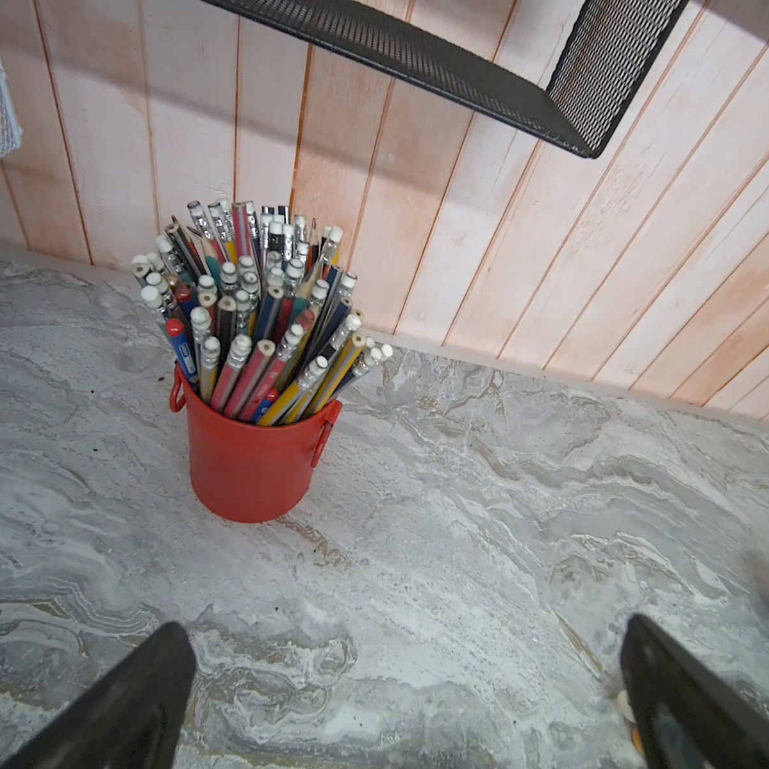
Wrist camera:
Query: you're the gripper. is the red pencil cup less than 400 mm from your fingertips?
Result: yep
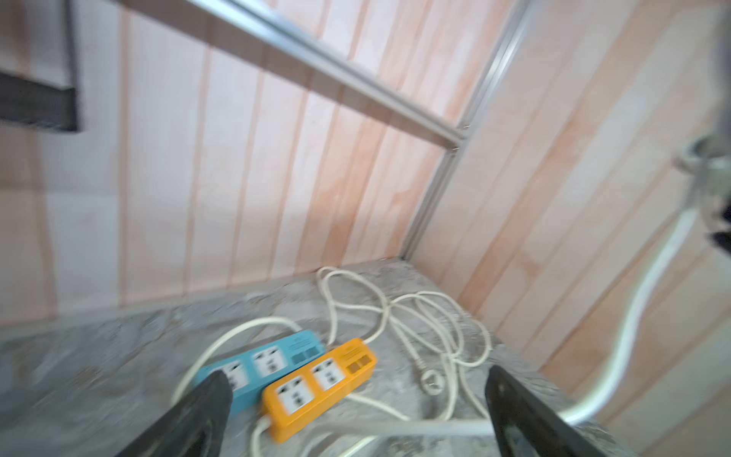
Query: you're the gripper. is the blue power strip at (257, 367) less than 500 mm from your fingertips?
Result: yep
